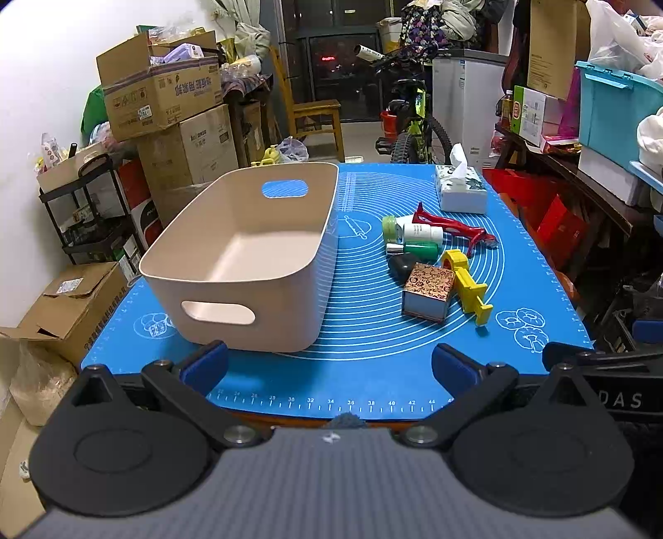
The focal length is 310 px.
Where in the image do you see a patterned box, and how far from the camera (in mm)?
[427, 290], 344 mm

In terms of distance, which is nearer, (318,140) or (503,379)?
(503,379)

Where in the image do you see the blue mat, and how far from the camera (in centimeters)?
(364, 357), 32.3 centimeters

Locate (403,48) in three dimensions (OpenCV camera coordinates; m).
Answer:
(0.505, -1.598, 1.777)

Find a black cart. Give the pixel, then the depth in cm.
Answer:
[91, 207], 83.2 cm

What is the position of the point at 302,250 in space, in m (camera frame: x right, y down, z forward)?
(-0.049, -0.032, 0.496)

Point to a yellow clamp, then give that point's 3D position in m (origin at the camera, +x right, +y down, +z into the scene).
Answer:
(466, 283), at (0.162, 0.017, 0.354)

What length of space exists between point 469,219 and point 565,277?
20.38 inches

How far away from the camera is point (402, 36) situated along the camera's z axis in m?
1.72

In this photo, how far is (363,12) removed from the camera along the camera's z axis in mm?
2384

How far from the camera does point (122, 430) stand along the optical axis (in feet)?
0.16

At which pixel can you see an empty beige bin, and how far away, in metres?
[245,249], 0.513 metres

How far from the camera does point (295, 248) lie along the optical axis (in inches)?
19.84

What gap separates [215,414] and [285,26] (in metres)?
2.92

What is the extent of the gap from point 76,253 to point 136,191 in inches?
15.19

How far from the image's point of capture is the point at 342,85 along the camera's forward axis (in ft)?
9.60

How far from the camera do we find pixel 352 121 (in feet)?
10.36

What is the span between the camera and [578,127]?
74.2 cm

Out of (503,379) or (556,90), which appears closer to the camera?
(503,379)

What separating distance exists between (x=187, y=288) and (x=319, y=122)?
2.44m

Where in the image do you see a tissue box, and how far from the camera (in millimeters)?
(460, 191), 530 millimeters

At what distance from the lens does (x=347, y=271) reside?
44.3cm

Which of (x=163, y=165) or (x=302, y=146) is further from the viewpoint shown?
(x=302, y=146)
